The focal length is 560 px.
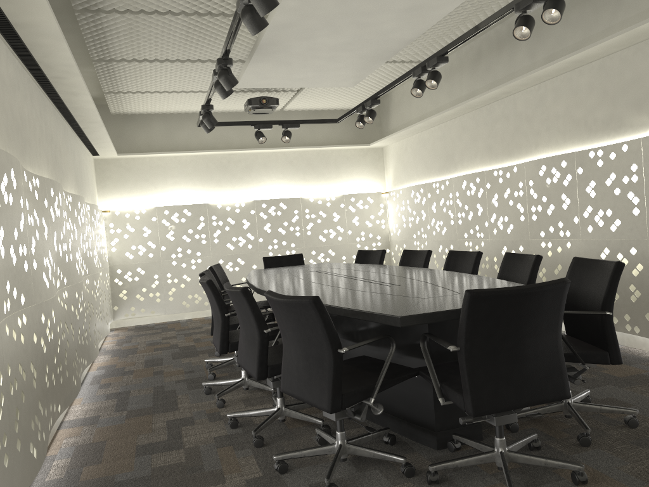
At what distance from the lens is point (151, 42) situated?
4240 millimetres

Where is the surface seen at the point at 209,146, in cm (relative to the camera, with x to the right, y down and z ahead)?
(-144, -122, 705)

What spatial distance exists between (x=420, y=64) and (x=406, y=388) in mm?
2385

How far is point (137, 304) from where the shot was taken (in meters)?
6.69

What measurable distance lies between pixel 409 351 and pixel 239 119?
17.3 feet

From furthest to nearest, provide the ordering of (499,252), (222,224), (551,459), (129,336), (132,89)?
(222,224) → (129,336) → (132,89) → (499,252) → (551,459)

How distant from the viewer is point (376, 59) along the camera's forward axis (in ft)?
13.0

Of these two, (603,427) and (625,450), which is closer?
(625,450)

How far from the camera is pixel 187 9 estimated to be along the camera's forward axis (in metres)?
3.69

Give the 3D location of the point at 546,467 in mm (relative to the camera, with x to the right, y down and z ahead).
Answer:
(866, 874, 2192)

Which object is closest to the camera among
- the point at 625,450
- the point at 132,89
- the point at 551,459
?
the point at 551,459

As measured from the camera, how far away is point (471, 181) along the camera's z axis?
217 inches

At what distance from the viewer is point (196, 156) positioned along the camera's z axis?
23.0 feet

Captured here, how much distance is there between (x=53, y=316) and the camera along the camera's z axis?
9.61 ft

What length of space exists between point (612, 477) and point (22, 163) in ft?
9.90

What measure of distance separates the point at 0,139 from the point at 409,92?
5.15 m

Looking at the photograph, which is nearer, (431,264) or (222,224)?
(431,264)

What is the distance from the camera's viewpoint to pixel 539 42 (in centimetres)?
453

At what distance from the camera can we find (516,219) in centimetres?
488

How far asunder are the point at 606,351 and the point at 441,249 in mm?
3798

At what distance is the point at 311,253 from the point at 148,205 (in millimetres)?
2106

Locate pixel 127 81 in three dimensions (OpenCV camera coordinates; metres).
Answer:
(-1.83, -1.50, 5.22)

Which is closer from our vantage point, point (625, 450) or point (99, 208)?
point (625, 450)
